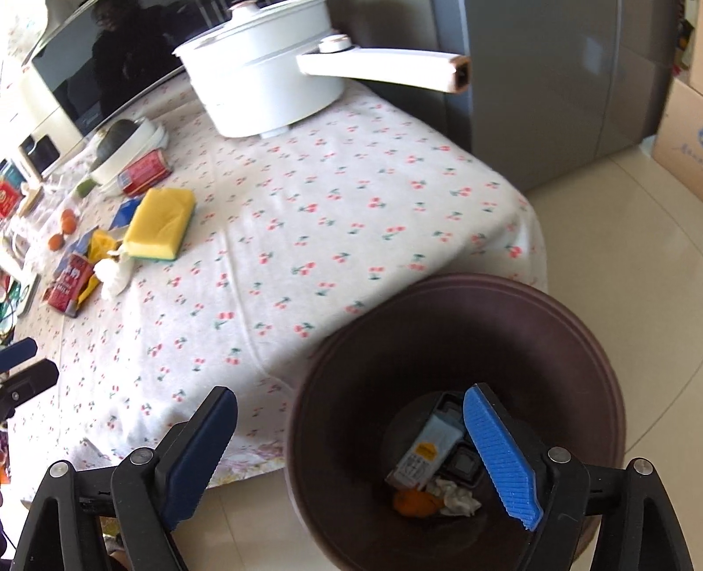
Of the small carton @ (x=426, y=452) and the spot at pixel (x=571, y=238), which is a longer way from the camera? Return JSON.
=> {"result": "spot at pixel (x=571, y=238)"}
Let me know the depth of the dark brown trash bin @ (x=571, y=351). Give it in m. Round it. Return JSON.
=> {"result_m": 0.22}
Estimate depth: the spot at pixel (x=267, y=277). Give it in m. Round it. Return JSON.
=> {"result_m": 0.26}
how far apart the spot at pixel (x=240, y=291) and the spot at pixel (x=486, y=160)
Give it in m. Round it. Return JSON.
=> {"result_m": 0.44}
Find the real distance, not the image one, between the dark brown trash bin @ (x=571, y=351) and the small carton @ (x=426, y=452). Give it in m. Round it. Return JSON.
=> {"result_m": 0.24}
